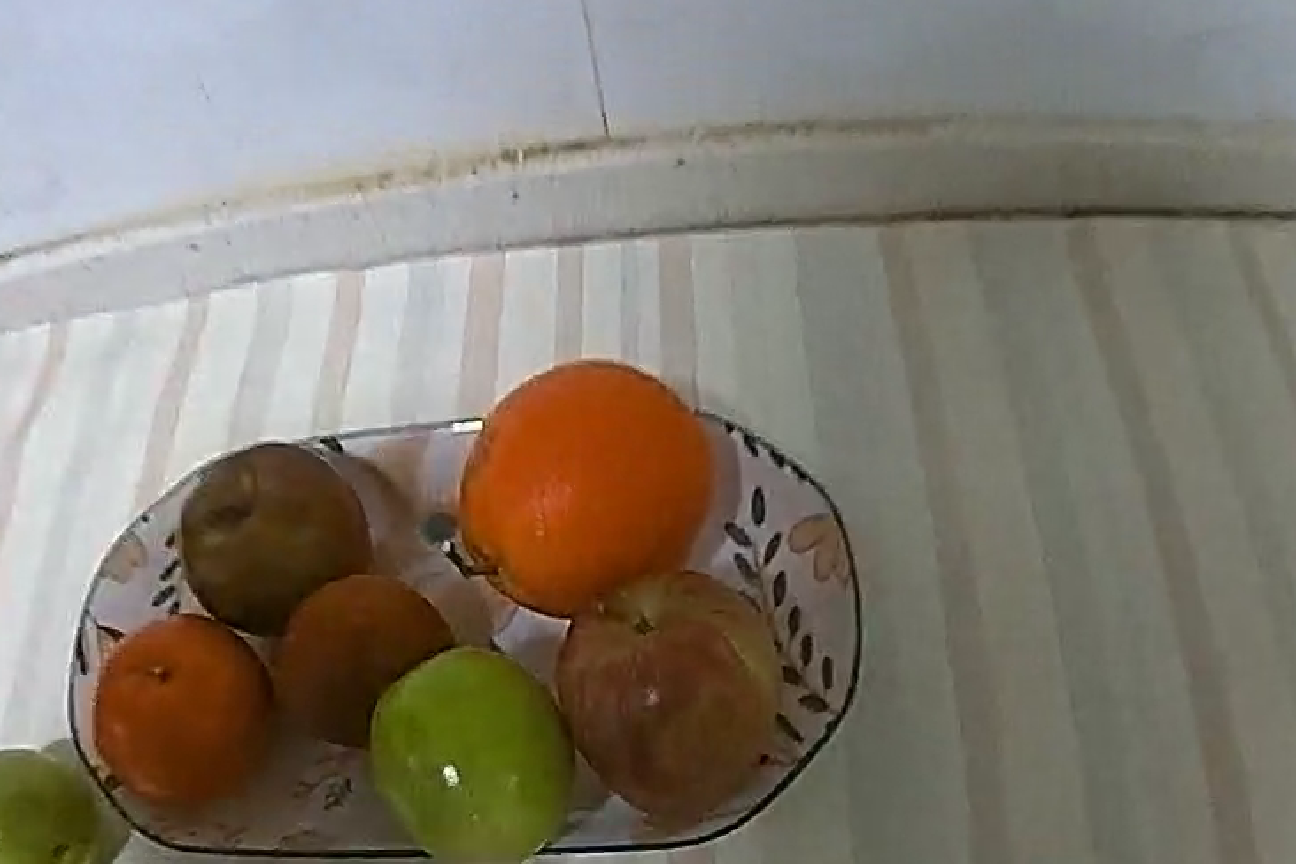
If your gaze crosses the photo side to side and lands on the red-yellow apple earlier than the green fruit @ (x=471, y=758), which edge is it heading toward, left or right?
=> left
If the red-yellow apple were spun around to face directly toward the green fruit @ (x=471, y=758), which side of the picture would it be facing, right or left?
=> left
